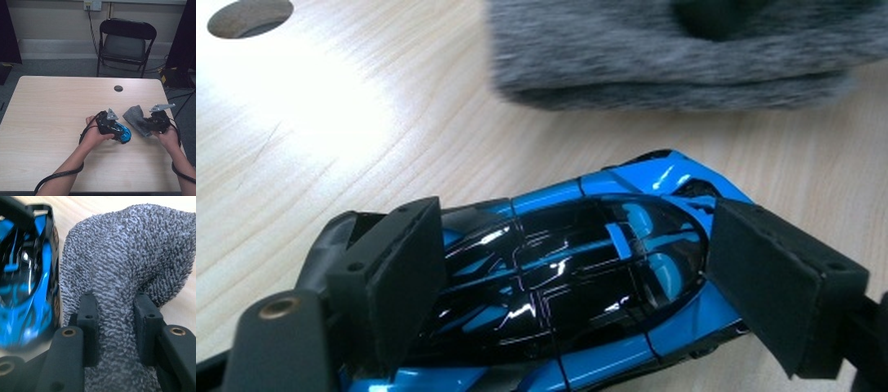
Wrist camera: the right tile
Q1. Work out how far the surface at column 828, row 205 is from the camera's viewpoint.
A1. 14.9 cm.

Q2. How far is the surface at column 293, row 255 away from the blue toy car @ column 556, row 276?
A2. 10.7 cm.

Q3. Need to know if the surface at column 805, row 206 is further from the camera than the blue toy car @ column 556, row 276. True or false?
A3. True.

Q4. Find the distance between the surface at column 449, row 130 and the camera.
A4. 17.3 cm.

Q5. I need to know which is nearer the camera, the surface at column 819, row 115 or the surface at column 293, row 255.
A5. The surface at column 293, row 255.

